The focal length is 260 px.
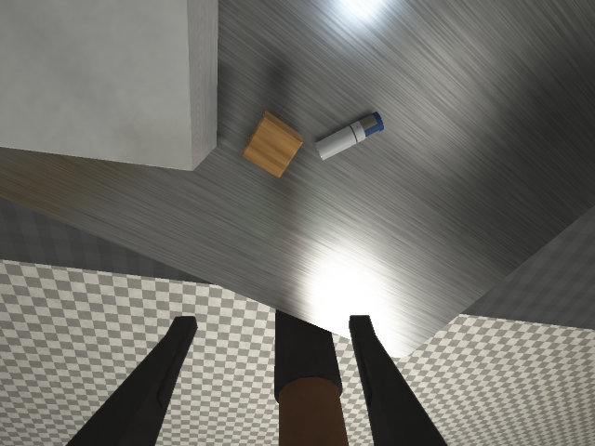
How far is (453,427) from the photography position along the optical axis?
1.993 meters

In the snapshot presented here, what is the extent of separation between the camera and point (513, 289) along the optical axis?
0.299 metres

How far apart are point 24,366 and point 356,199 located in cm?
202.5

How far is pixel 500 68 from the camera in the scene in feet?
0.620

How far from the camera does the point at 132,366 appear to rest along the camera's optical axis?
1.428 metres

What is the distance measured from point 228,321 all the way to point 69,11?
135.0cm

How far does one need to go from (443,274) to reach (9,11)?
1.164ft

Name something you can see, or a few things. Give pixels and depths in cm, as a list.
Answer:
- box (111, 79): 12.3 cm
- cube (272, 145): 17.6 cm
- battery (350, 136): 19.2 cm

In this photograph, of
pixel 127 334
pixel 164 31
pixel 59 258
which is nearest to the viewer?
pixel 164 31

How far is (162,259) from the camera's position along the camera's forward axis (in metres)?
0.250

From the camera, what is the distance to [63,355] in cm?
135.3

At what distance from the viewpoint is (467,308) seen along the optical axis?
1.018 ft

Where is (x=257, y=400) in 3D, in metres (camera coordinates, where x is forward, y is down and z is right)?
(1.655, 1.115, -0.249)

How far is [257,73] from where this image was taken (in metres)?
0.182

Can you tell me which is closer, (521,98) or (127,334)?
(521,98)

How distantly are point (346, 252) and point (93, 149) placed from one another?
0.682ft

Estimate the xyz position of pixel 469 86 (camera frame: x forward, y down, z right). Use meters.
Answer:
(0.194, -0.100, 0.126)
